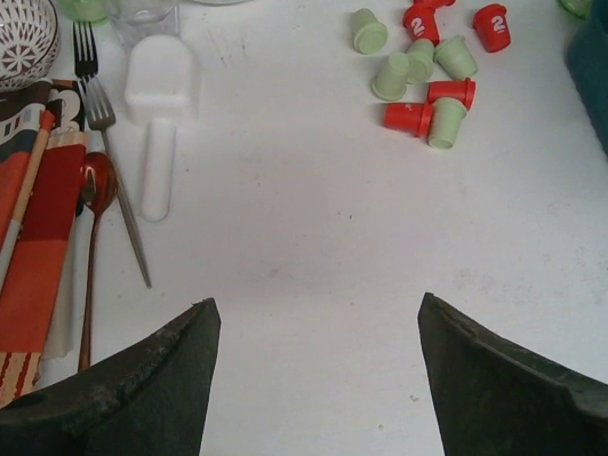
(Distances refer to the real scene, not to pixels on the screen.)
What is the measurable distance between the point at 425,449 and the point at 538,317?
0.515 feet

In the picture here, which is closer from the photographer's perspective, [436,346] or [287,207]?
[436,346]

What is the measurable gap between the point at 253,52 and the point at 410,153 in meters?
0.202

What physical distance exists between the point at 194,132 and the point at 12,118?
6.58 inches

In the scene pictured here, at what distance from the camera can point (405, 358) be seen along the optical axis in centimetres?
38.4

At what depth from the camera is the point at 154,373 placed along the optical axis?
0.286 feet

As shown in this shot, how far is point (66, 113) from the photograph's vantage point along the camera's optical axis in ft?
1.383

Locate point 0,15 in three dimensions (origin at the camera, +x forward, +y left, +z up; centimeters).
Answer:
(43.0, 29.9, 21.0)

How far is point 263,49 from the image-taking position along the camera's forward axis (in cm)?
48.8

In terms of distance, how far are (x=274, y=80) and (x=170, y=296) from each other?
9.78 inches

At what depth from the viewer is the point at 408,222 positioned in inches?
16.86

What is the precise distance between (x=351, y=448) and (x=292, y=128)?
0.299m

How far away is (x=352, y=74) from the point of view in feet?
1.591

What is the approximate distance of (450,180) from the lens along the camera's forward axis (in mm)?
448

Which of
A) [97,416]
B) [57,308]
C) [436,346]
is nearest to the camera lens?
[97,416]

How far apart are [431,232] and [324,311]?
0.420 ft

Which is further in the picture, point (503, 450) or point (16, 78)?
point (16, 78)

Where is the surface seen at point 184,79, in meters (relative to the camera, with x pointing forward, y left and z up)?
(0.422, 0.113, 0.141)

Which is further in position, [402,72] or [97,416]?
[402,72]

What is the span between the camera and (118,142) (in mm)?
435

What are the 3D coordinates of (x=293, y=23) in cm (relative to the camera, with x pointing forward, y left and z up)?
(50.5, 1.2, 23.0)

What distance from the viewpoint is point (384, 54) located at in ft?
1.636

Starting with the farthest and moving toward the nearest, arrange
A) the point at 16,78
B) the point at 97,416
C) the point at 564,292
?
the point at 564,292
the point at 16,78
the point at 97,416
